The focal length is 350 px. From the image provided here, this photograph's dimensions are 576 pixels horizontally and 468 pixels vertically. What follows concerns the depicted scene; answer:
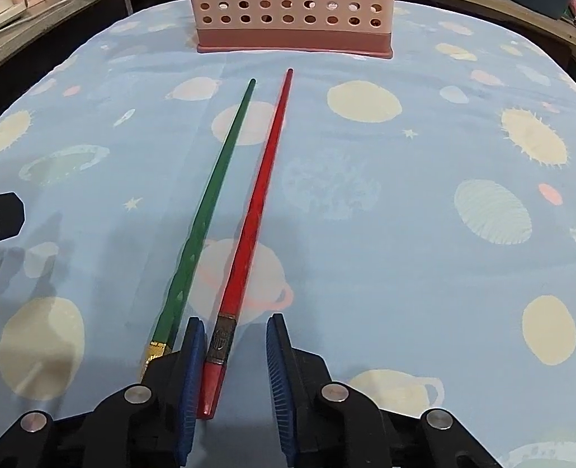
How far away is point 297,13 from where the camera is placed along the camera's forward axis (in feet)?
0.83

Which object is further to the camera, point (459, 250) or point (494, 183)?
point (494, 183)

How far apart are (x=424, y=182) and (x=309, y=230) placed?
72mm

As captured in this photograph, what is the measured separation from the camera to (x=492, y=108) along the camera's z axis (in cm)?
22.7

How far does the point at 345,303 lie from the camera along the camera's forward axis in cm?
13.5

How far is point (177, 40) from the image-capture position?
32.4 cm

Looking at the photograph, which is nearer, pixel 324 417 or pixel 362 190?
pixel 324 417

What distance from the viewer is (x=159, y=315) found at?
0.13m

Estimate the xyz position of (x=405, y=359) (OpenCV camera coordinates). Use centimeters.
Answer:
(4.5, 4.6, 11.9)

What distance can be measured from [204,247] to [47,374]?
9.2cm

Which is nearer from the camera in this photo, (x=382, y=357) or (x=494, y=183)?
(x=382, y=357)

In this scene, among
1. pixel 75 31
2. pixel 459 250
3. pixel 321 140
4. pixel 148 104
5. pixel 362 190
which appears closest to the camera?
pixel 459 250

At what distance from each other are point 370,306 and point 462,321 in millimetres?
41

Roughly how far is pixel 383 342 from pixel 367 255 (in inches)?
1.56

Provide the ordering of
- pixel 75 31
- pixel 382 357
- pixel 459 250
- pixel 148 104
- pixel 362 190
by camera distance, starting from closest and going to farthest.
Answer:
pixel 382 357
pixel 459 250
pixel 362 190
pixel 148 104
pixel 75 31

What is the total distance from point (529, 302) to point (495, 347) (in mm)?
32

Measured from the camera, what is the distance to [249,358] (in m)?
0.12

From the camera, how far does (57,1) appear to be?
15.79 inches

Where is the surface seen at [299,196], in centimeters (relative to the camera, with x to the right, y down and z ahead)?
(0.6, -1.8, 17.0)

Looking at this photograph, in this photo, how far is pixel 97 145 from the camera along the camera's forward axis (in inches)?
8.09

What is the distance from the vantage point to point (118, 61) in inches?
11.79

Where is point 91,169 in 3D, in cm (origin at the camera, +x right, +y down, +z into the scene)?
(-12.1, -4.2, 18.9)

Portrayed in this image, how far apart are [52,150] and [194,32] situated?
0.22 m
